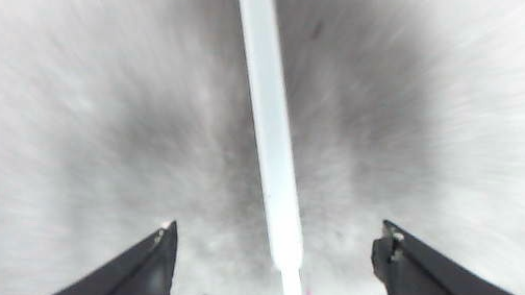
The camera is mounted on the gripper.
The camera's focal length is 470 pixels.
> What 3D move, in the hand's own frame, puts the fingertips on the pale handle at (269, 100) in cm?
Left by 0.4cm, up by 1.9cm and forward by 7.8cm.
